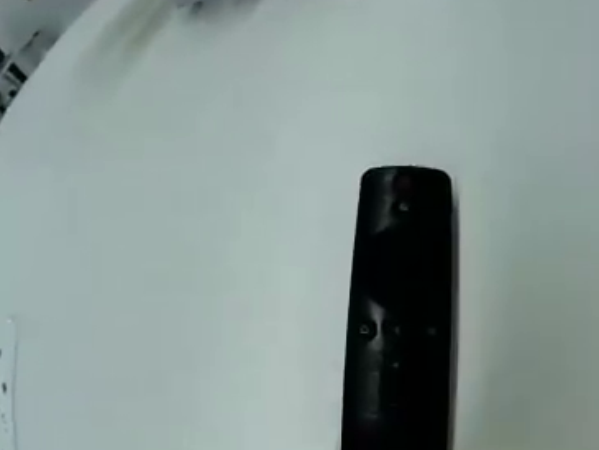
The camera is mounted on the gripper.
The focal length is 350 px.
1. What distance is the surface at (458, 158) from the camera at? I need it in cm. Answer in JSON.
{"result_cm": 14.4}
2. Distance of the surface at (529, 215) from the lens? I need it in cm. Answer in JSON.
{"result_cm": 12.4}
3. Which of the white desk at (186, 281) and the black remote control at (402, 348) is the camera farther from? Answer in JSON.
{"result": "white desk"}
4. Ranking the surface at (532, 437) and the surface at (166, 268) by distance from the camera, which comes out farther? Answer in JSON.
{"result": "surface at (166, 268)"}
